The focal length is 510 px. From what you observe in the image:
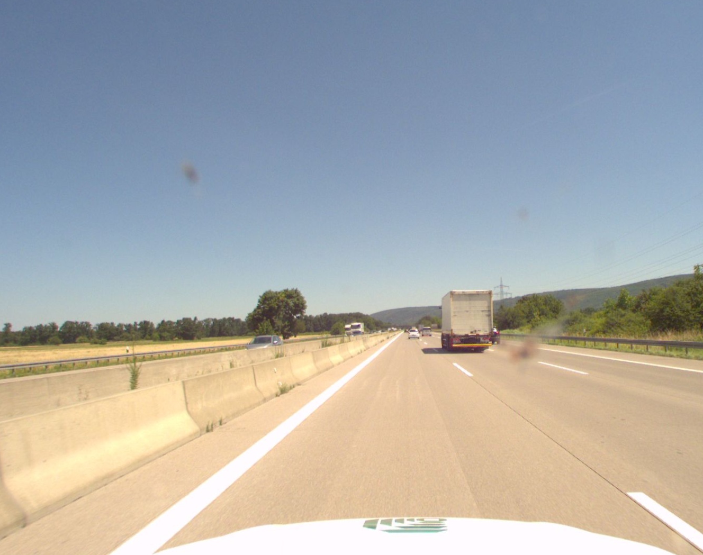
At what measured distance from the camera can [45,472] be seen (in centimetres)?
477

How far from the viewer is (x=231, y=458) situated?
6219 millimetres

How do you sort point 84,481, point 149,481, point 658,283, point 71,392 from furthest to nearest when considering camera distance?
point 658,283, point 71,392, point 149,481, point 84,481

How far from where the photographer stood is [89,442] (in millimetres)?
5464

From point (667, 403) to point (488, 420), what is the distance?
3.95 m

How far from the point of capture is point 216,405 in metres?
8.78

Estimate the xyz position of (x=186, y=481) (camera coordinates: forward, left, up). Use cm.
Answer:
(532, 169, -209)

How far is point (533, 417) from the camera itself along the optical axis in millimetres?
8230

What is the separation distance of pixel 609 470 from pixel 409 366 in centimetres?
1558

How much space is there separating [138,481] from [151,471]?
1.13 ft

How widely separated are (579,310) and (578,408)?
6294cm

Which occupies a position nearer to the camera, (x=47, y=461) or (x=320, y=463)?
(x=47, y=461)

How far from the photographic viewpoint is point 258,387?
11.3m

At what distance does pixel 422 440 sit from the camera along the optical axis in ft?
22.2

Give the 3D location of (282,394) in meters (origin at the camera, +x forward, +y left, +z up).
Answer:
(12.42, 1.61, -2.82)

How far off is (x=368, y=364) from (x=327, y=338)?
42.1ft

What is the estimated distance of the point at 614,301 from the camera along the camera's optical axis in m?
53.9

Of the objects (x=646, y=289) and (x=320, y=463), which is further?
(x=646, y=289)

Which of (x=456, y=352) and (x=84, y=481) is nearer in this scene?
(x=84, y=481)

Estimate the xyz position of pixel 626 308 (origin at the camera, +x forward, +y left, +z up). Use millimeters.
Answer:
(53304, -30093, -3365)

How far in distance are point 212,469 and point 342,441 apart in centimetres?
183

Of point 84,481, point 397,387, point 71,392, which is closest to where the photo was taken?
point 84,481

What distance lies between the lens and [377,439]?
22.7 ft
